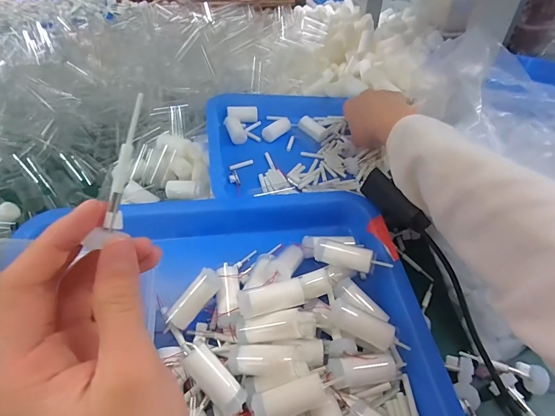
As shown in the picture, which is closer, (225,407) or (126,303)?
(126,303)

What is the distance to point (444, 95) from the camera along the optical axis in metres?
0.41

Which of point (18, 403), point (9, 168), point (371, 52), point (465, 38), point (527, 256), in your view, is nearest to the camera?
point (18, 403)

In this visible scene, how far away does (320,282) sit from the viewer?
0.940ft

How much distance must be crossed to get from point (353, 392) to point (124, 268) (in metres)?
0.20

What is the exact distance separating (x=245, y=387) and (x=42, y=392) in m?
0.15

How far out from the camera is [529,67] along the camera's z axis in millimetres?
630

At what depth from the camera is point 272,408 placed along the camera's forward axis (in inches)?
9.17

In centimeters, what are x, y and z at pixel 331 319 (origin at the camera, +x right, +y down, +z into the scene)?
(4.1, 8.5, 27.2)

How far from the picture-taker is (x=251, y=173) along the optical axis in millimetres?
422

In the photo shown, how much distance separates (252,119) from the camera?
0.49 m

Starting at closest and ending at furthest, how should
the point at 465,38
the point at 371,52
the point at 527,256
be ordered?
the point at 527,256 < the point at 465,38 < the point at 371,52

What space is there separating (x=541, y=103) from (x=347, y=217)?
0.27 m

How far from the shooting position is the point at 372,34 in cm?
62.3

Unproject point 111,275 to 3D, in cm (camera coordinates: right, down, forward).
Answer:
(-6.8, 2.8, 14.7)

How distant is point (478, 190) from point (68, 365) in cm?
23.9

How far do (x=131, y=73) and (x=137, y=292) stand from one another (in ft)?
1.47

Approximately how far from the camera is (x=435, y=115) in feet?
1.41

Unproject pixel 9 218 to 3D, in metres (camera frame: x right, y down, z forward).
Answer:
(-0.281, 0.011, 0.375)

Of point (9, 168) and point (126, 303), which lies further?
point (9, 168)

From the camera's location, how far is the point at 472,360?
0.28 m

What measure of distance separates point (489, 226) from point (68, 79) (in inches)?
21.91

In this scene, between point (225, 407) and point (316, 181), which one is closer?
point (225, 407)
